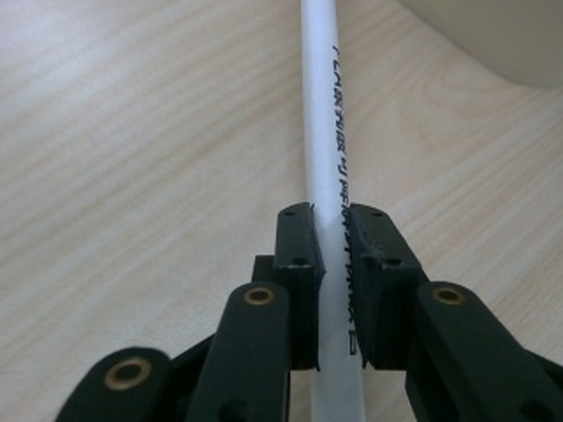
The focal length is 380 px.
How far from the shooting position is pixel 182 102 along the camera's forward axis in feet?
0.50

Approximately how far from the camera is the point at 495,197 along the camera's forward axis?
13.5 cm

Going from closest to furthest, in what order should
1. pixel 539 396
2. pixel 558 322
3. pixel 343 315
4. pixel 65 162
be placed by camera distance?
pixel 539 396 < pixel 343 315 < pixel 558 322 < pixel 65 162

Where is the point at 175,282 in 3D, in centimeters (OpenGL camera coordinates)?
(-3.4, -2.3, -12.5)

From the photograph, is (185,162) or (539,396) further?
(185,162)

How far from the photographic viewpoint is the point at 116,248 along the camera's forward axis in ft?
0.42

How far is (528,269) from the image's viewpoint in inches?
4.90

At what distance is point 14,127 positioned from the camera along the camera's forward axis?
0.15m

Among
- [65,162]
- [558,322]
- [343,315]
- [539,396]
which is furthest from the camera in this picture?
[65,162]

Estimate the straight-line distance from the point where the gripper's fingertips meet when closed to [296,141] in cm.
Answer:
4.8

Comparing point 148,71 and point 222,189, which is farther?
point 148,71

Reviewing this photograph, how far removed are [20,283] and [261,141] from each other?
0.09 m

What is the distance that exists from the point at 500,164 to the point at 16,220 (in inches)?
6.88

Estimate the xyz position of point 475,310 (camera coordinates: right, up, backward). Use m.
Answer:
(0.034, -0.017, -0.064)

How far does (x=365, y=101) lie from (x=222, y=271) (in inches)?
3.43

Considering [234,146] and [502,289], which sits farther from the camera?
[234,146]

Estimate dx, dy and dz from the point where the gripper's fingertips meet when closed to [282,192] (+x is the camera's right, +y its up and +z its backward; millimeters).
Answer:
(-15, 14, -24)

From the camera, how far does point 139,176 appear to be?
140 millimetres

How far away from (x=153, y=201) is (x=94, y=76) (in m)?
0.06

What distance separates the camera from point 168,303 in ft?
0.40

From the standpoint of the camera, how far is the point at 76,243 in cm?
13.1

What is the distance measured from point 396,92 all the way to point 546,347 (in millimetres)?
106

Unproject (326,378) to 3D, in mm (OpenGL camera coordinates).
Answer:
(10, -36, -82)

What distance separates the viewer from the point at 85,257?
5.07 inches

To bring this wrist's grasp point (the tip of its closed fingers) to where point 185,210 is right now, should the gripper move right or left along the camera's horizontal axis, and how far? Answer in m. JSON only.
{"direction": "left", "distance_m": 0.049}

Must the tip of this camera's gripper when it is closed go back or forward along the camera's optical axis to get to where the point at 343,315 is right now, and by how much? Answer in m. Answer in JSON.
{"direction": "back", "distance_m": 0.027}

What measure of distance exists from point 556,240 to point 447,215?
0.04 metres
